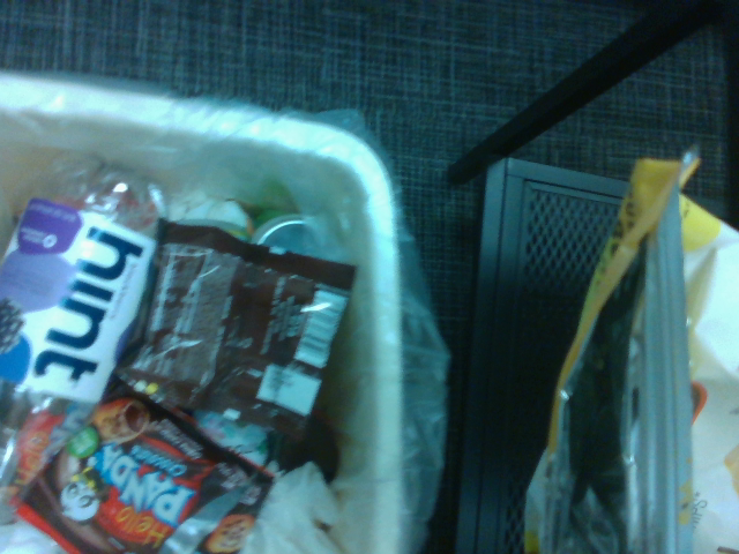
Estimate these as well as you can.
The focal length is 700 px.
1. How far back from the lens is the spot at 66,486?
0.363 metres.
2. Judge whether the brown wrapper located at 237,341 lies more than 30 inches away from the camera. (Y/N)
N.
